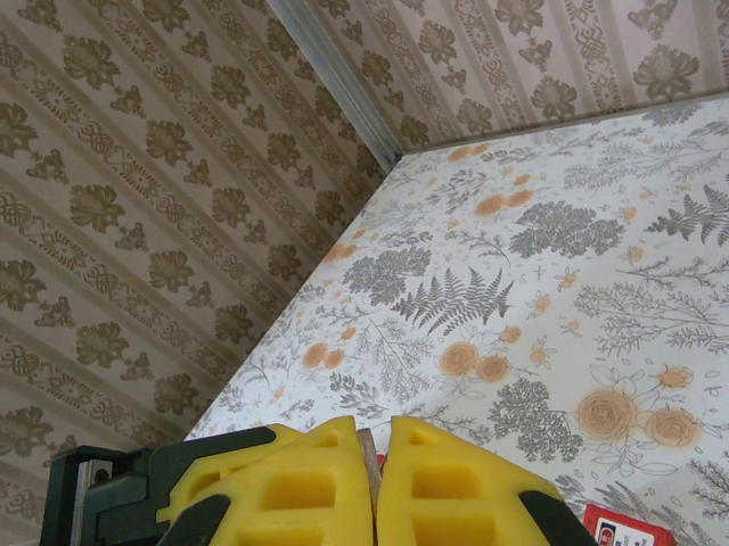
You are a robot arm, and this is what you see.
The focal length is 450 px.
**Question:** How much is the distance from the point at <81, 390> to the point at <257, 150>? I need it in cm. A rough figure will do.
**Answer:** 45

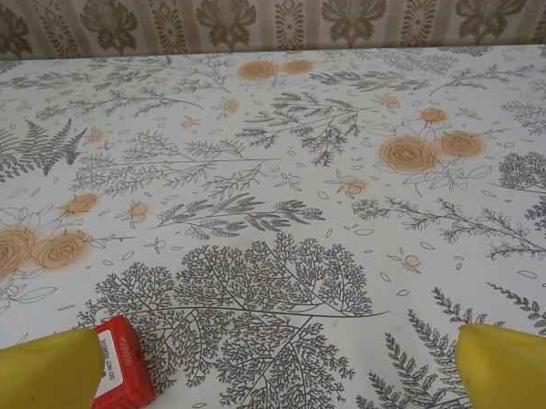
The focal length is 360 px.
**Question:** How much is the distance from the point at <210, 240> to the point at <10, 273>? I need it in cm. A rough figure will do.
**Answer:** 12

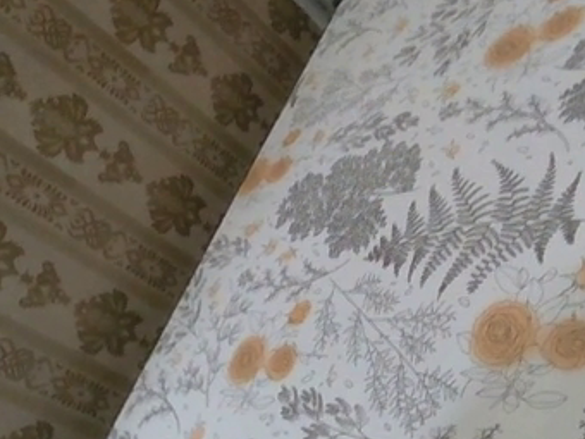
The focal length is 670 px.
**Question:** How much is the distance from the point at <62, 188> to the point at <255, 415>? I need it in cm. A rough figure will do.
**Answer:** 32

